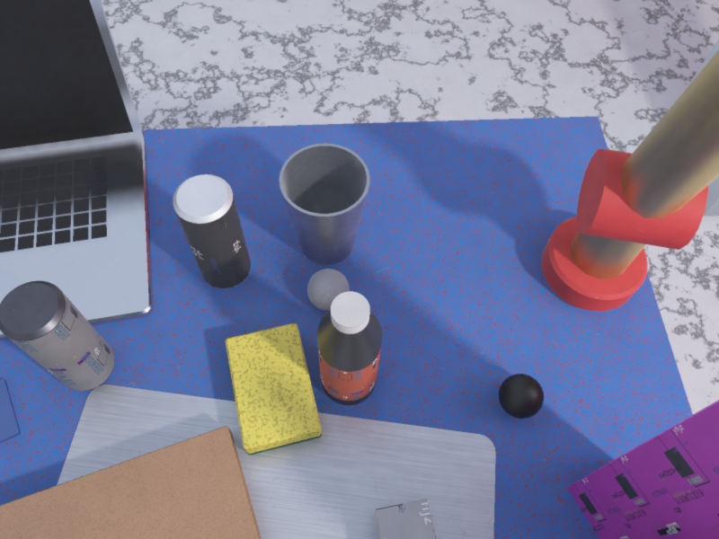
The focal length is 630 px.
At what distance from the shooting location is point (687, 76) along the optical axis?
83.87 inches

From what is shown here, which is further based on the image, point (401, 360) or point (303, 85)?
point (303, 85)

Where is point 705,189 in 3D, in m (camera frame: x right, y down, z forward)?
(0.290, -0.067, 0.527)

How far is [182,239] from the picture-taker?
69.1 cm

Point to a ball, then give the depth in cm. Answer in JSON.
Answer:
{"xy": [520, 395], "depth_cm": 57.3}

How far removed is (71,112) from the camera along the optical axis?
705 millimetres

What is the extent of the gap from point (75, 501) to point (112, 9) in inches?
83.74

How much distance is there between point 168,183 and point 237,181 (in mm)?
79

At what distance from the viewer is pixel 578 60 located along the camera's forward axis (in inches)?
84.86

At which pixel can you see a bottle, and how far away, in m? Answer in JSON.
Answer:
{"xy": [349, 349], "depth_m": 0.497}

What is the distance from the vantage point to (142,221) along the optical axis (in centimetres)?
68.7

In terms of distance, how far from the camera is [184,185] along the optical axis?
1.844 feet

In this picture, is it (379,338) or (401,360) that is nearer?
(379,338)

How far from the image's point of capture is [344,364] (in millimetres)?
507

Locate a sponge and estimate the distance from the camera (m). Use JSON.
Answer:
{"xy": [272, 389], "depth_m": 0.581}

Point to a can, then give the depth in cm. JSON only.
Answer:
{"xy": [56, 335], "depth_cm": 50.4}

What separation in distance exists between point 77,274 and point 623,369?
566mm

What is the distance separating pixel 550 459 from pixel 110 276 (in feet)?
1.553

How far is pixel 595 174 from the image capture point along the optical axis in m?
0.565

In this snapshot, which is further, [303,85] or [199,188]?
[303,85]

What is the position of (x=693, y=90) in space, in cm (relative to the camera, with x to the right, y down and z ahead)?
(22.0, -11.8, 41.4)
